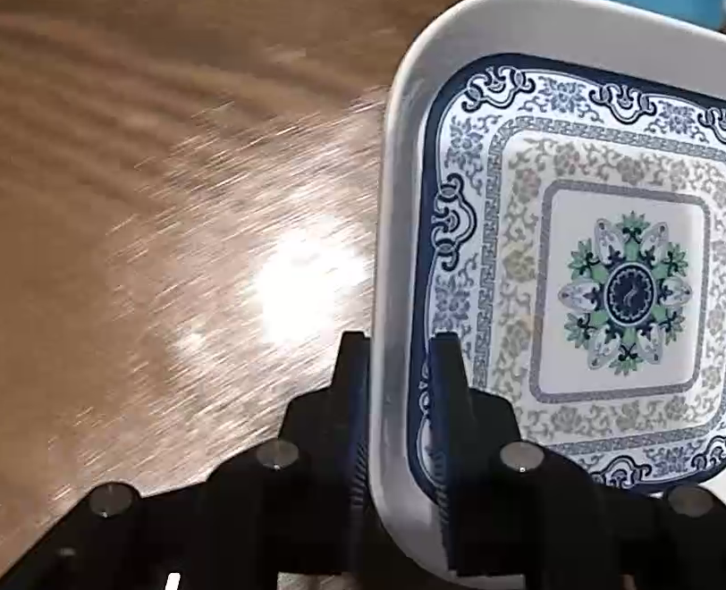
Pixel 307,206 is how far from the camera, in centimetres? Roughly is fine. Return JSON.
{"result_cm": 15}
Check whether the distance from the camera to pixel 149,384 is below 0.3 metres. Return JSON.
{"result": true}
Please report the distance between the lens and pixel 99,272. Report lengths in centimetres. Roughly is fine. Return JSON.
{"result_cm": 14}
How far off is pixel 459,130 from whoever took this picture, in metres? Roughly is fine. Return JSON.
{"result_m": 0.13}
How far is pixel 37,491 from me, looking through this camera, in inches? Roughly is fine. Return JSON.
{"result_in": 5}
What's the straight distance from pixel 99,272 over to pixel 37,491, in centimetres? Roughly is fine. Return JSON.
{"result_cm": 7}
